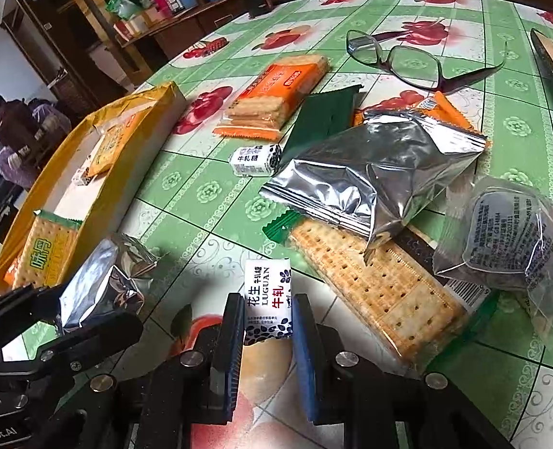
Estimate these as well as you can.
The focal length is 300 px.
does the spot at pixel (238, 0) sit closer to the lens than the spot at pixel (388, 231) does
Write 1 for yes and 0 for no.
0
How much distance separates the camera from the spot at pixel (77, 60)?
Approximately 2.67 m
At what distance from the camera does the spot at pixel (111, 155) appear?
Approximately 0.30 m
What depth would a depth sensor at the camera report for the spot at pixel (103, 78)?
Approximately 3.05 m
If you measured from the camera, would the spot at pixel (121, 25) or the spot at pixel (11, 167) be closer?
The spot at pixel (121, 25)
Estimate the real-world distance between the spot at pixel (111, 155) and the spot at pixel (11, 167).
Approximately 3.18 m
